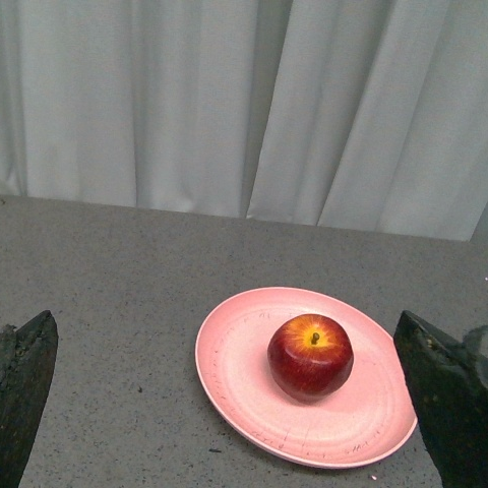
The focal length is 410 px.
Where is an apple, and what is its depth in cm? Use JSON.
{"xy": [310, 355], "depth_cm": 37.4}
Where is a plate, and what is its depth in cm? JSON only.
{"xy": [360, 424], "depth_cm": 39.0}
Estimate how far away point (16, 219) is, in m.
0.692
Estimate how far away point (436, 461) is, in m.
0.087
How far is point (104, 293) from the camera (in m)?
0.542
